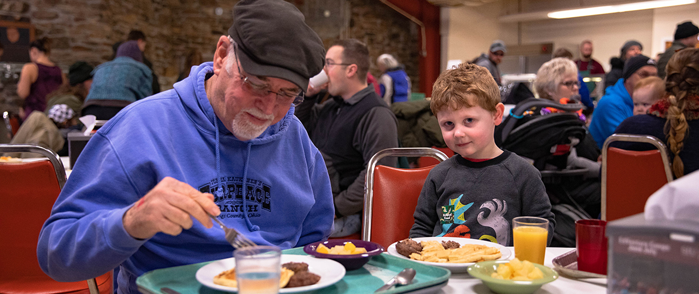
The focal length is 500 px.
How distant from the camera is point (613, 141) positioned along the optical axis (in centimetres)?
256

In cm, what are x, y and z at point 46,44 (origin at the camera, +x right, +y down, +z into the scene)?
(-343, -116, 571)

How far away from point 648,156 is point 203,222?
7.02ft

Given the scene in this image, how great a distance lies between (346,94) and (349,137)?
36 centimetres

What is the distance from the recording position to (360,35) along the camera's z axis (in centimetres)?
1038

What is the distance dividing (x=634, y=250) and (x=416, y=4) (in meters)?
10.2

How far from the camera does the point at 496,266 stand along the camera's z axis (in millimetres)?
955

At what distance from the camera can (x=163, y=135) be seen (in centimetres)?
112

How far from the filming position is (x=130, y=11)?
7.42 metres

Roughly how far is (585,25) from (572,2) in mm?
711

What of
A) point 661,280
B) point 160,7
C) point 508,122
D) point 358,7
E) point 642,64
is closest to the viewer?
point 661,280

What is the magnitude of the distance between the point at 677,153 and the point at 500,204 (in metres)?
1.42

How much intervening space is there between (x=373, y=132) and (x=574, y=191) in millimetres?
1208

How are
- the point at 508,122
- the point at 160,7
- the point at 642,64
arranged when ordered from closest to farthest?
the point at 508,122 < the point at 642,64 < the point at 160,7

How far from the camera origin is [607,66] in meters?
11.1

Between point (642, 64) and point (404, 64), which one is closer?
point (642, 64)

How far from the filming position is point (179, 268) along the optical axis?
3.10ft

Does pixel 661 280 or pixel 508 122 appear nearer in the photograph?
pixel 661 280

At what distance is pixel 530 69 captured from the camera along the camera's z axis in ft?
32.6

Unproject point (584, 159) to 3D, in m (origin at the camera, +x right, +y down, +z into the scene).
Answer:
(1.38, 0.07, 2.96)

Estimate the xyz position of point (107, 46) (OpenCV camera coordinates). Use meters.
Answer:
(-3.46, -1.44, 7.21)

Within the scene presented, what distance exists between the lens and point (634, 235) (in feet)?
2.01

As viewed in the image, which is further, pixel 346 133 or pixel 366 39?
pixel 366 39
